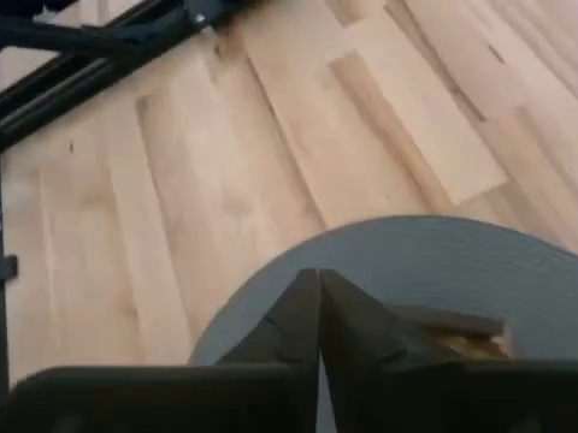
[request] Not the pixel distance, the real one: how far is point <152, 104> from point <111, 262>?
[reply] 0.177 meters
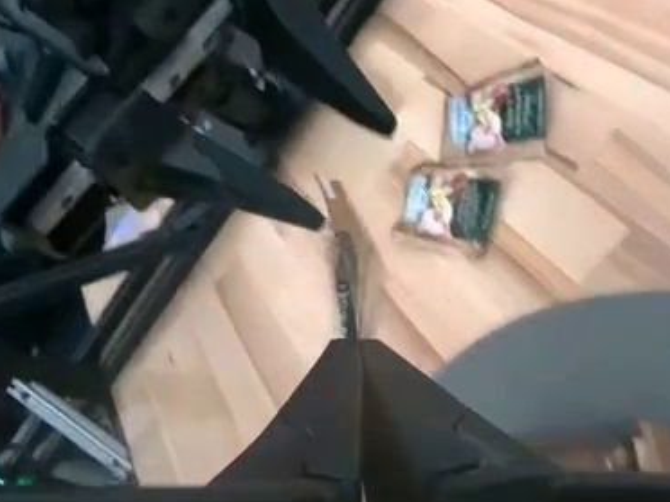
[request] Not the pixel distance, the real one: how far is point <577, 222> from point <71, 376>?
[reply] 0.535 meters
